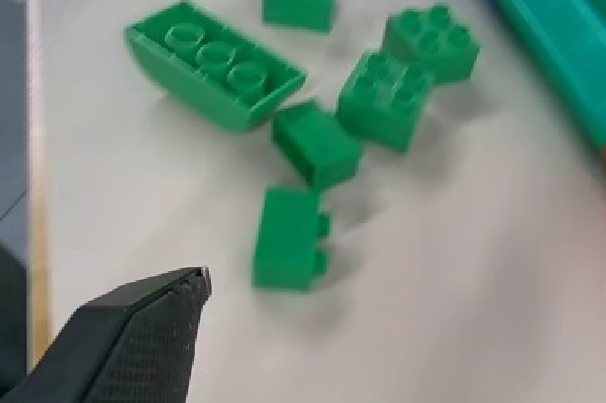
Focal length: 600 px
**Question:** length the green block at [206, 64] please
Use inches.
**Answer:** roughly 2.4in

**Question:** Find the true width of the green block at [206, 64]. Use inches.
**Answer:** roughly 1.3in

**Question:** What distance separates the green block at [206, 64] from the camera? Use inches.
**Answer:** roughly 8.6in

